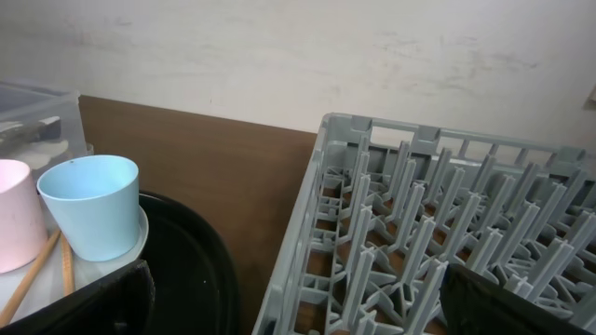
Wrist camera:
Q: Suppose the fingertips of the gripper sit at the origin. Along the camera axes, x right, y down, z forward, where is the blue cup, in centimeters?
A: (-20.0, -1.5, 19.5)
